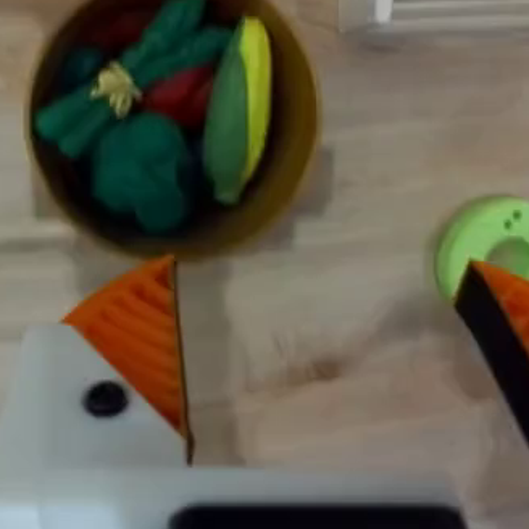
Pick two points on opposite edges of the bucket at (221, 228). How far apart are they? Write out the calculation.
Physical size ≈ 13.5 cm
Opposite edges: (44, 183), (301, 47)
Apparent size = √((301 - 44)² + (183 - 47)²) = 291 px
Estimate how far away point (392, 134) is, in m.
0.393
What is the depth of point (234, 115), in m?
0.285
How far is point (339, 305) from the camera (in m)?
0.420
